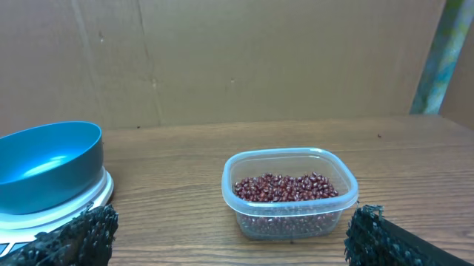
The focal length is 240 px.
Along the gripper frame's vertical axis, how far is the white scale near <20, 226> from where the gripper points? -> It's 15.7 cm down in the gripper's frame.
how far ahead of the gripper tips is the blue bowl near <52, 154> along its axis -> Around 27.2 cm to go.
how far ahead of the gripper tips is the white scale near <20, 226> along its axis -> Around 14.5 cm to go.
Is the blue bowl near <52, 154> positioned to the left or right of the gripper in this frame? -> Left, judging by the image.
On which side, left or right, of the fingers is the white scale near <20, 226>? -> Hmm, left.
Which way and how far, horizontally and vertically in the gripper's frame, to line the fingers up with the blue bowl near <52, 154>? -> The gripper should go 30.7 cm left and 12.7 cm down.
